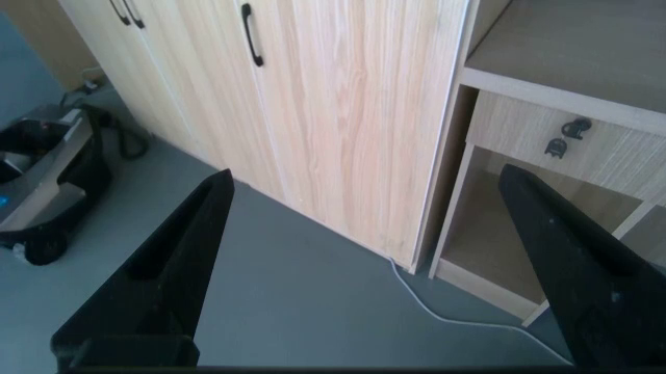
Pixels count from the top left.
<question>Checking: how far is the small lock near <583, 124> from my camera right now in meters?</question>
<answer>0.471 meters</answer>
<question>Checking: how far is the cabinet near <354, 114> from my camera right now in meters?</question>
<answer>0.679 meters</answer>
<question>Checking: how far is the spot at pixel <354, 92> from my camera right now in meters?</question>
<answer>0.641 meters</answer>
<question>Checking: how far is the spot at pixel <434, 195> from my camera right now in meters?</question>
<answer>0.753 meters</answer>
